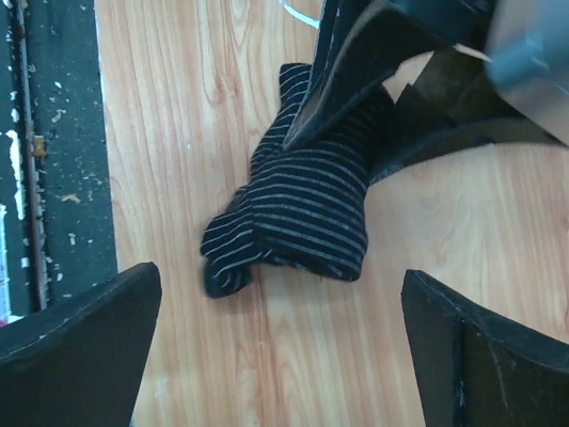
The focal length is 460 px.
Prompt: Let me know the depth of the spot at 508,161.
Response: ~0.272 meters

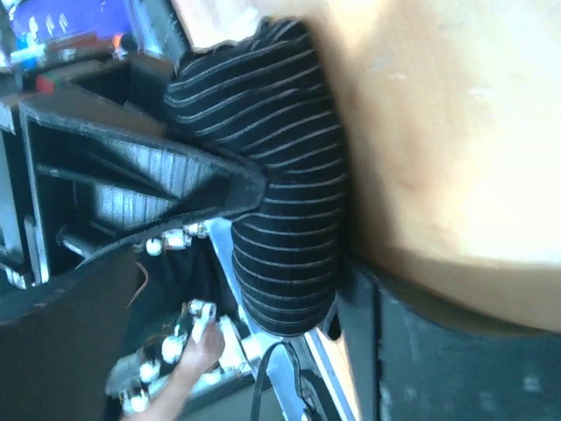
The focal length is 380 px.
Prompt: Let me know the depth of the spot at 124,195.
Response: ~0.130 meters

